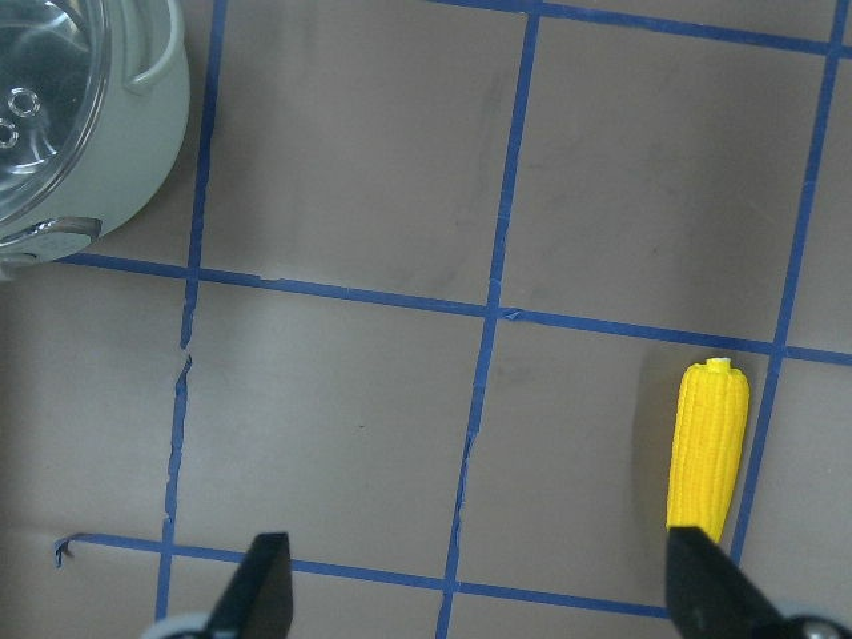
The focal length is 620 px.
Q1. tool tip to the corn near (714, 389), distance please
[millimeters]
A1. about 363 mm

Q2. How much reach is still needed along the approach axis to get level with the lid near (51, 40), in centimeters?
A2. about 27.9 cm

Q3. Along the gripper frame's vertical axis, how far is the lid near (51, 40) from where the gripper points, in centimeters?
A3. up by 22.1 cm

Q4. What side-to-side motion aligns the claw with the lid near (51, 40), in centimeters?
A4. left by 27.1 cm

